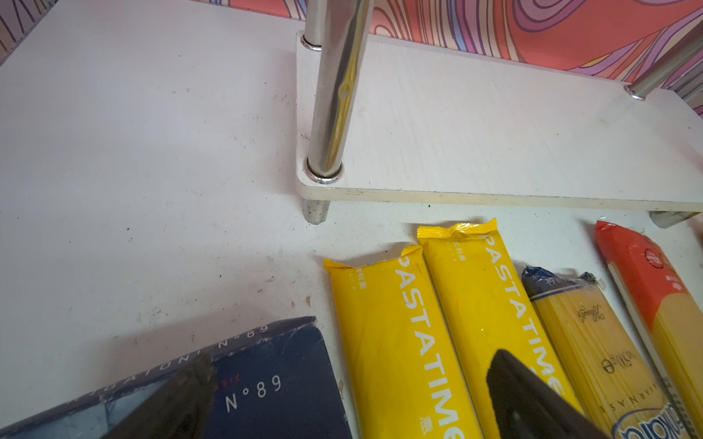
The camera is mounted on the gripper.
Tell me the distance from the camera to the point at (460, 400). Answer: 19.7 cm
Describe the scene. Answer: A white surface holds a dark blue box and a row of packets, two of them bright yellow and one with a red end. Behind them is a raised white shelf with shiny metal posts, and a colourful swirly pattern runs along the back. Two dark gripper tips reach in from the bottom edge.
Estimate the distance from the camera to the wide blue box at (271, 397). Answer: 14.0 cm
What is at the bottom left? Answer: A dark blue box
What's the depth of the point at (194, 415) in this frame? Answer: 8.6 cm
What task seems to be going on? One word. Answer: Shelving
